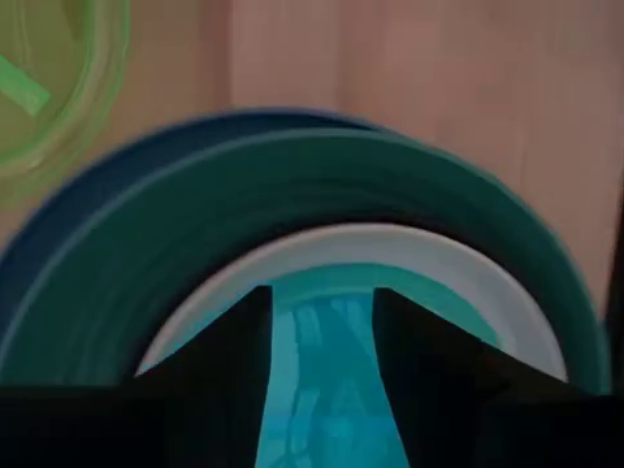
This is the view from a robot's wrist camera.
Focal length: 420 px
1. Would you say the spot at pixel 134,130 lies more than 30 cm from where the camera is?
no
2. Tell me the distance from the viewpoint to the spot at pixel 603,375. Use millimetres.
Maybe 191 mm.
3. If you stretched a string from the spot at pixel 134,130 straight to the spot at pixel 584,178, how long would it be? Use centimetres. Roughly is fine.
That's roughly 22 cm.
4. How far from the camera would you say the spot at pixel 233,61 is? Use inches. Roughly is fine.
About 7 in from the camera.
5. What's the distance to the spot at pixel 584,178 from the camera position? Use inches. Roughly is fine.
It's 9 in away.
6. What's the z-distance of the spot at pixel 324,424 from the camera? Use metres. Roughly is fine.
Estimated at 0.19 m.
